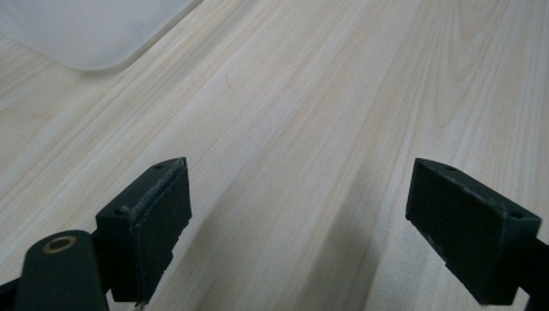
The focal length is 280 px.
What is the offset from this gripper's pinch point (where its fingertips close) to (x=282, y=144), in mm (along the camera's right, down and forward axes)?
(-6, -13, 23)

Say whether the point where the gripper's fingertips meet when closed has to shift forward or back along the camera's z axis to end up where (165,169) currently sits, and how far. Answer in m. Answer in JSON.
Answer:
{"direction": "back", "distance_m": 0.030}

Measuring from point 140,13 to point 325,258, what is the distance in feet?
0.568

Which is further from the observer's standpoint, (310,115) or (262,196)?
(310,115)

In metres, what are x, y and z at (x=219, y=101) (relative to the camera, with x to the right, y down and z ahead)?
(-0.028, -0.028, 0.145)

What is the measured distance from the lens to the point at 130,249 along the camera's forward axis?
2.46 inches

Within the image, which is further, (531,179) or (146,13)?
(146,13)

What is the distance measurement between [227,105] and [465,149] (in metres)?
0.124

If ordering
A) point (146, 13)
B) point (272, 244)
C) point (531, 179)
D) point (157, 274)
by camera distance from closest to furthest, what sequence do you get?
point (157, 274) < point (272, 244) < point (531, 179) < point (146, 13)

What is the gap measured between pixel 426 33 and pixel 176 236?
193 millimetres

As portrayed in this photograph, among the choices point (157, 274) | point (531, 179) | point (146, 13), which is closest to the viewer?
point (157, 274)

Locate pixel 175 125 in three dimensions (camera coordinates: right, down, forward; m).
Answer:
(-0.048, -0.015, 0.137)

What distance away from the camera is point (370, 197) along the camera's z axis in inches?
4.98

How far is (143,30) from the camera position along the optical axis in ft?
0.518

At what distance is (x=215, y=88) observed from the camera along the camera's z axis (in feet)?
0.488

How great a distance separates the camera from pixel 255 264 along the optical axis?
110 mm

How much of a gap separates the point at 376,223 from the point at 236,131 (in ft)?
0.251

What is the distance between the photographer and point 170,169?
83 mm

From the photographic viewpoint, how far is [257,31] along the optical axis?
0.172 metres

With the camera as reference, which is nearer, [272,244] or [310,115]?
[272,244]

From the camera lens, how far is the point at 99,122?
0.441 feet

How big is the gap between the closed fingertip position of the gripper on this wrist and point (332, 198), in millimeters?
23

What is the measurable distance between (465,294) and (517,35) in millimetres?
180

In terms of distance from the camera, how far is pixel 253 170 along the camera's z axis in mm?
129

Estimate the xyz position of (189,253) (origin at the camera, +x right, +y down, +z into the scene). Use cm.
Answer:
(-3.3, 3.8, 11.0)

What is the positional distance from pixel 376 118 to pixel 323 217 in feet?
0.204

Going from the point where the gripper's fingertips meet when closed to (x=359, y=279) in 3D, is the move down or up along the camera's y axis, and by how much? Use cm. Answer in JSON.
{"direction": "down", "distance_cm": 4.1}
